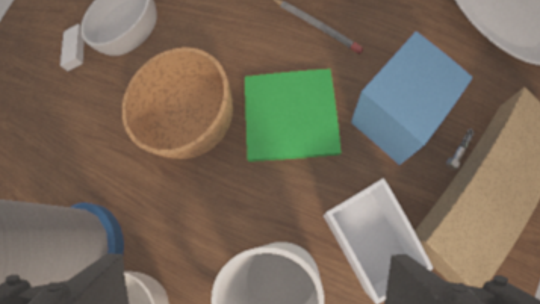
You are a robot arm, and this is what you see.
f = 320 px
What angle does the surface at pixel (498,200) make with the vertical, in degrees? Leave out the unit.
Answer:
90
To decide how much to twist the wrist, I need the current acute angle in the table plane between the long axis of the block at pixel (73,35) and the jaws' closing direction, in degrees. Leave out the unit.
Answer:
77
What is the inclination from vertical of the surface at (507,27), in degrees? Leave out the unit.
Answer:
90
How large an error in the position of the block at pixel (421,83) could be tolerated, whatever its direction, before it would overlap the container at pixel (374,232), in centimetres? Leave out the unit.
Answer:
3.6
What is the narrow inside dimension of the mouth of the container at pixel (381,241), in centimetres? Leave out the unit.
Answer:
4.7
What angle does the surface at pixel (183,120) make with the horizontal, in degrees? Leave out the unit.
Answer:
0
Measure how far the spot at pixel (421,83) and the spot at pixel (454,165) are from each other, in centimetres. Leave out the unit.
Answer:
9.5
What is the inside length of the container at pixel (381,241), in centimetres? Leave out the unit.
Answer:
7.7
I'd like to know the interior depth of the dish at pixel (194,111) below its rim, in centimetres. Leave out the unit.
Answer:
4.1
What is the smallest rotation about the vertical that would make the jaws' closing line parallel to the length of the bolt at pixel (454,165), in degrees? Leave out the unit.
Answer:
51
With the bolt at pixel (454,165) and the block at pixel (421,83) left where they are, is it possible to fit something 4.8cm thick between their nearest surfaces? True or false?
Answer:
false
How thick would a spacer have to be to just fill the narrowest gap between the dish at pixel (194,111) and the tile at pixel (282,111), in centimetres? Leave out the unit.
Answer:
1.3
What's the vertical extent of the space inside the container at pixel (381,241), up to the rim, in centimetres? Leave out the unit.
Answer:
4.9
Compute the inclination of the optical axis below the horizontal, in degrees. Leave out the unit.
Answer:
74
